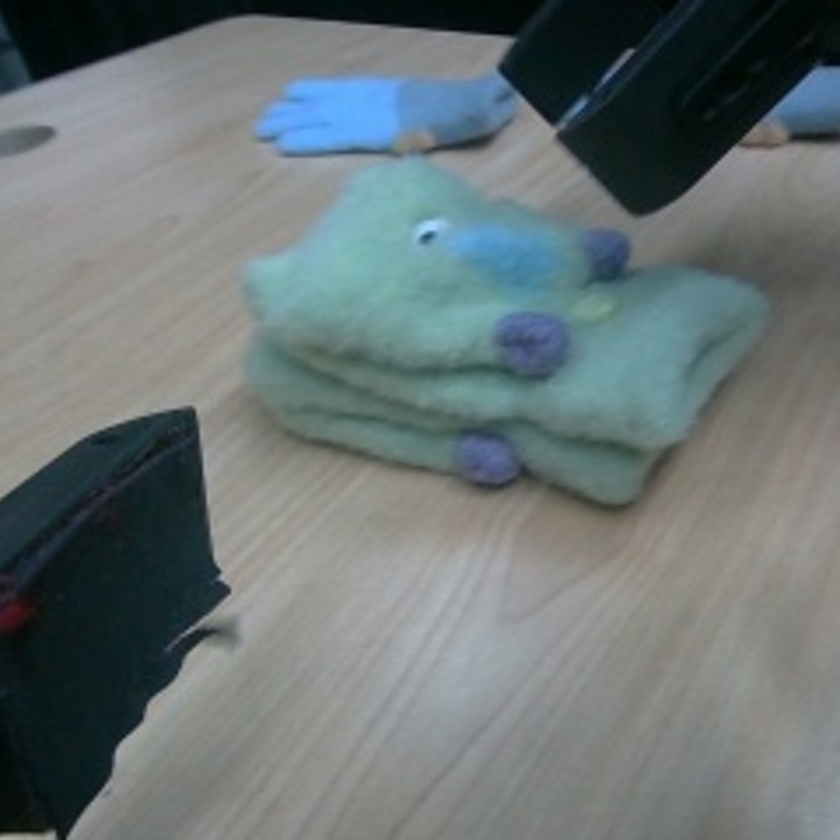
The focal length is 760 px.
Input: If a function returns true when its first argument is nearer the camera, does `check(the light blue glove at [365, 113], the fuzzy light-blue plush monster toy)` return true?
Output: no
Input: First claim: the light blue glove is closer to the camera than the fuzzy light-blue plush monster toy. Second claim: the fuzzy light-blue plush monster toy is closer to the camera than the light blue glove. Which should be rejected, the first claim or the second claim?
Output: the first claim
